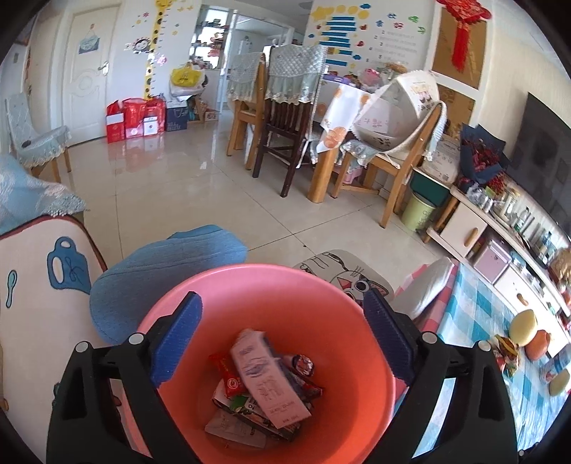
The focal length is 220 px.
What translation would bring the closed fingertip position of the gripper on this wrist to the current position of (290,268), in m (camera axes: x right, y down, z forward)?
(0.009, 0.001, 0.085)

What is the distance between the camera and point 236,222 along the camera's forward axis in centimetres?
110.0

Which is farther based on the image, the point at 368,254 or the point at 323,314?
the point at 368,254

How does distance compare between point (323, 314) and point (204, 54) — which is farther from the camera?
point (204, 54)

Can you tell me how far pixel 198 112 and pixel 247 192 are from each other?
2.196 m

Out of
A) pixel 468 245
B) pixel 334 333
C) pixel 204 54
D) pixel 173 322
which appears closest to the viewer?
pixel 173 322

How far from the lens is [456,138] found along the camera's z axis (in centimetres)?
111.7

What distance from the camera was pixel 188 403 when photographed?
0.184 meters

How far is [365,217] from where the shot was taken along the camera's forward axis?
1.416m

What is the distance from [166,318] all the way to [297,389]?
22.5cm

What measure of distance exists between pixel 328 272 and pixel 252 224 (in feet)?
2.075

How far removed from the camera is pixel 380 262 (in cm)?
107.3

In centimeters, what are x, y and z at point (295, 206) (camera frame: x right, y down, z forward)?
(8.2, -16.6, 133.6)

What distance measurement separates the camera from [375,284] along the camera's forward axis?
0.555m

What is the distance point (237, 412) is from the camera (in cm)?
21.2

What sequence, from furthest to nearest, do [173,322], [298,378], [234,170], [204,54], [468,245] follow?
[204,54] > [234,170] > [468,245] > [298,378] > [173,322]

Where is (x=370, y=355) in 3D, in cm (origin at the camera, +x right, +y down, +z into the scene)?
(8.1, 11.2, 16.6)

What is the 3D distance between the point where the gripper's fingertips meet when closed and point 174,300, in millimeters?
99

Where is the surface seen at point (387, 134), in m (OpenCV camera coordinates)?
(0.649, -0.609, 1.147)

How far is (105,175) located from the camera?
4.079 feet

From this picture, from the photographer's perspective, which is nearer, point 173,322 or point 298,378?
point 173,322

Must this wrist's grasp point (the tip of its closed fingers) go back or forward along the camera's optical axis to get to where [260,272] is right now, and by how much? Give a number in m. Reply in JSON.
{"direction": "forward", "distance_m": 0.081}

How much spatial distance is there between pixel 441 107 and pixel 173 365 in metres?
1.378

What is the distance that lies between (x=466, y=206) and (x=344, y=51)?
5.919 feet

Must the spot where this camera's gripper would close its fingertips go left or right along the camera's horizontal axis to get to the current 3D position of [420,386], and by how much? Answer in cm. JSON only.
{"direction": "right", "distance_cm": 4.2}

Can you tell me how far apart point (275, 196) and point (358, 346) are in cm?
124.9

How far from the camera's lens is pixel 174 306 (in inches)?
6.40
